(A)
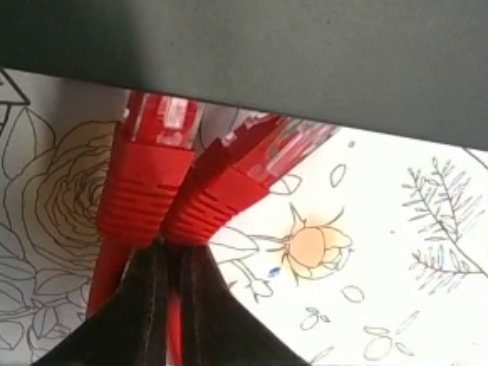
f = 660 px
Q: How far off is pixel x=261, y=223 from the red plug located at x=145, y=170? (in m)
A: 0.047m
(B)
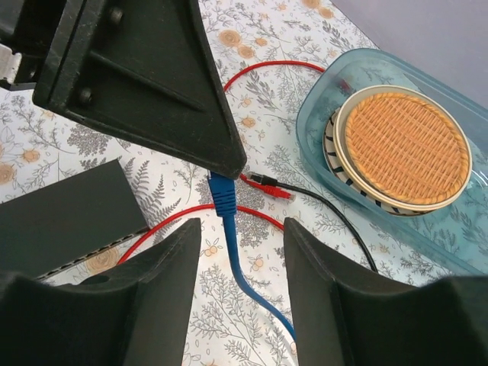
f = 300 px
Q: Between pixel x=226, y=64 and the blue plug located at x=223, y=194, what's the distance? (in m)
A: 0.403m
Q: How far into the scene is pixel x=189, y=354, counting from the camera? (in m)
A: 0.336m
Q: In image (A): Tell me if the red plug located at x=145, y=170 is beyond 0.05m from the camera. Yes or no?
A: yes
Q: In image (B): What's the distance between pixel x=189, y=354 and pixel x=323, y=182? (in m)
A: 0.280m
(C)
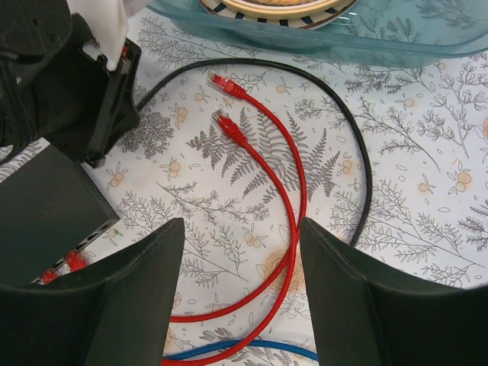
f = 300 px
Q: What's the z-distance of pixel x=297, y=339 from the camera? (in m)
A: 0.286m
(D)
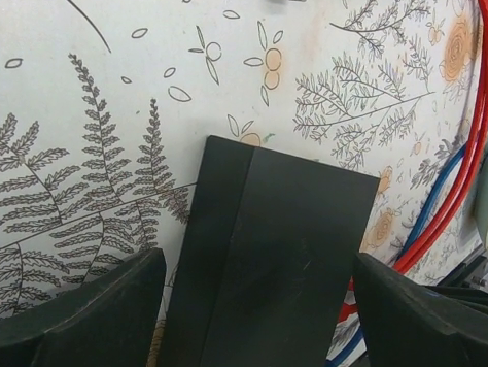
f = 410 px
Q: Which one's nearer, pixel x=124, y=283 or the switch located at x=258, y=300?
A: pixel x=124, y=283
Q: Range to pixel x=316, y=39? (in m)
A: 0.185m
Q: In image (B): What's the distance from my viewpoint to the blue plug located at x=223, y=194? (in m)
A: 0.154m
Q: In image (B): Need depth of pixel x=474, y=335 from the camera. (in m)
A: 0.031m
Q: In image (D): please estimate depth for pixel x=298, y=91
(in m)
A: 0.185m
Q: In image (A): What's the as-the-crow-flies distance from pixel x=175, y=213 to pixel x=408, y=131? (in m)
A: 0.047m
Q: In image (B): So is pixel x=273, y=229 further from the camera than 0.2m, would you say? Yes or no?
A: yes
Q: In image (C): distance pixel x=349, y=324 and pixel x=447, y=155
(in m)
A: 0.294m
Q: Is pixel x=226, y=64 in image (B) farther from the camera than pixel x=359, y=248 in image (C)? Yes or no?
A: yes
